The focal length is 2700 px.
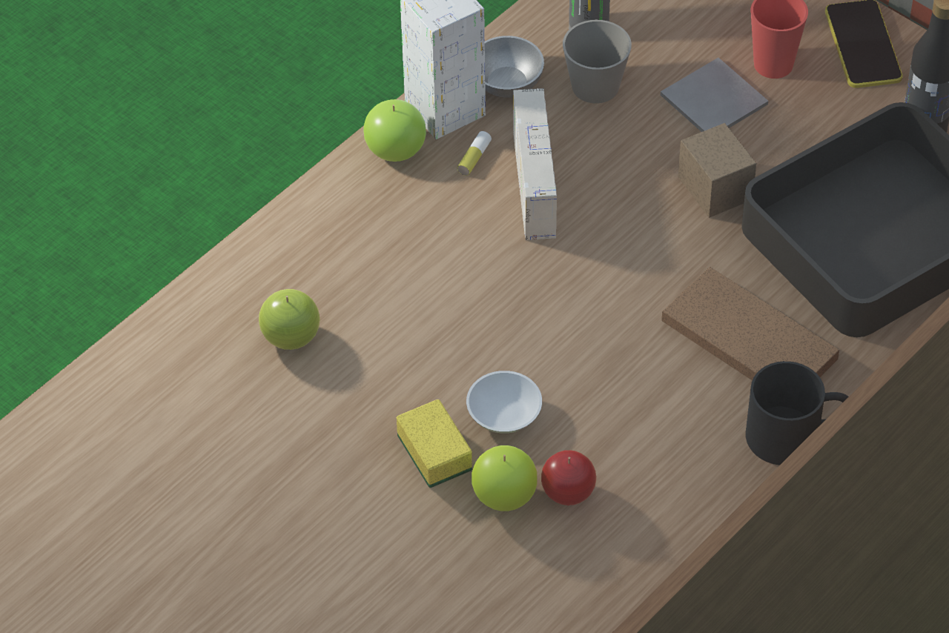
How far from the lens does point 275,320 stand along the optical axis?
323.4 cm

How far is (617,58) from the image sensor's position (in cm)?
353.1

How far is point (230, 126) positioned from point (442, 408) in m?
1.708

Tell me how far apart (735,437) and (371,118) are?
2.097 feet

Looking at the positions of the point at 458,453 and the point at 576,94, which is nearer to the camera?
the point at 458,453

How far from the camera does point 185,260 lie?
458.6cm

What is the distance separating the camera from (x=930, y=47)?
3356 millimetres

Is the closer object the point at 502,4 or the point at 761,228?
the point at 761,228

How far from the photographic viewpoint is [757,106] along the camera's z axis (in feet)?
11.525

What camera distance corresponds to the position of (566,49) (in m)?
3.495

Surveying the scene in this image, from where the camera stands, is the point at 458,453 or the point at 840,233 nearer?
the point at 458,453

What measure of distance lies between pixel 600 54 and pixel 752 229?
352mm

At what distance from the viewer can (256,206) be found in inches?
183.44

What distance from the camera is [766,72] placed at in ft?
11.632

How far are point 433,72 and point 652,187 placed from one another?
31.6cm

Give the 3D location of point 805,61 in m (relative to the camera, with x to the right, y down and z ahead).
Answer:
(0.439, -0.338, 3.572)

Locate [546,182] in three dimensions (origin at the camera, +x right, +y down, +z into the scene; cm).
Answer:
(8.8, -16.5, 333.4)
